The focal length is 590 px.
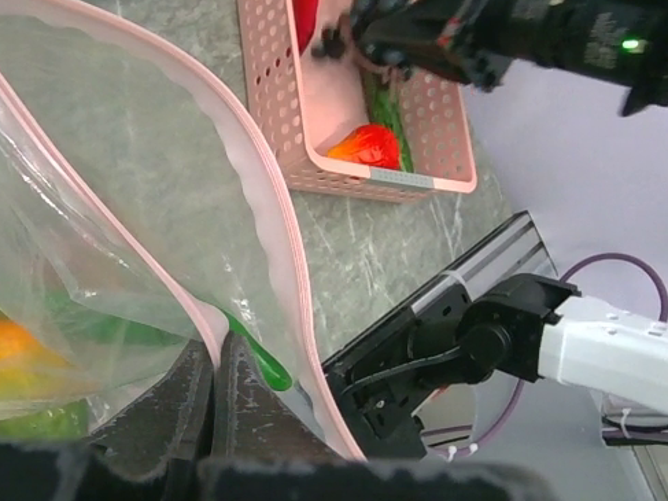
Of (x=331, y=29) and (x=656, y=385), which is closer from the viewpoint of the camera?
(x=656, y=385)

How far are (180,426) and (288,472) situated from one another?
5.5 cm

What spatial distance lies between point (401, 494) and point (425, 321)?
568mm

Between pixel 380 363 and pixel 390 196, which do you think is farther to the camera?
pixel 390 196

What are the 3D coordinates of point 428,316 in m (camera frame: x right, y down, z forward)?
(0.092, 0.066, 0.605)

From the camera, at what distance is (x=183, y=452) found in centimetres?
7.3

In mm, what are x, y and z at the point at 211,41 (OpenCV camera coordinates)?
(-110, -186, 524)

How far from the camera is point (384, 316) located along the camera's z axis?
0.587 metres

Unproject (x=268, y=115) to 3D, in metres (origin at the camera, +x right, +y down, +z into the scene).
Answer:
(-0.056, -0.112, 0.495)

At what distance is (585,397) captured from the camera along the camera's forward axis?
78.8cm

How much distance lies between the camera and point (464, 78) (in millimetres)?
462

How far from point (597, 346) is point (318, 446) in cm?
42.2

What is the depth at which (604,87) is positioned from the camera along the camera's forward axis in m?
0.682

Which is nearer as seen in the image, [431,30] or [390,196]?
[431,30]

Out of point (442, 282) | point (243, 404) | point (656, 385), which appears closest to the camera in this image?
point (243, 404)

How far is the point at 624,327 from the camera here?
0.456 m

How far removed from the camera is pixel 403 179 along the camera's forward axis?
1.723 ft

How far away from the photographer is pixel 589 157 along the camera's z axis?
724mm

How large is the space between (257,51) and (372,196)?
179mm

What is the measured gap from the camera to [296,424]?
0.087 metres

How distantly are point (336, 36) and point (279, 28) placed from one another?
116 millimetres

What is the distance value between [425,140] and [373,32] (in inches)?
6.54

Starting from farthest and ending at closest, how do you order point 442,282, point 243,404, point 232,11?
1. point 442,282
2. point 232,11
3. point 243,404
